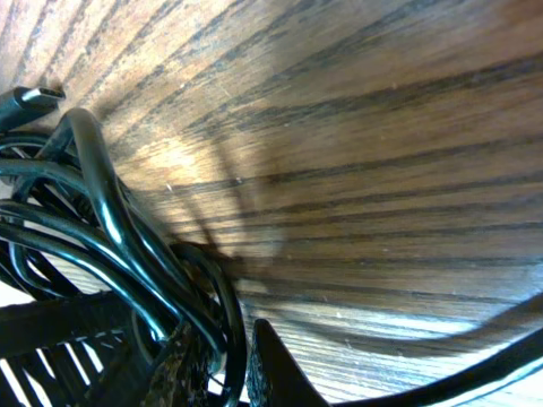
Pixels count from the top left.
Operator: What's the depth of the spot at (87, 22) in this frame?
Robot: 0.077 meters
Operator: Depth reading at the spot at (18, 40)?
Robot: 0.092 meters
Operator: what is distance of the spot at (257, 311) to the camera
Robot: 0.108 meters
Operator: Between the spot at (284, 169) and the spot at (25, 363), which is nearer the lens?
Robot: the spot at (284, 169)
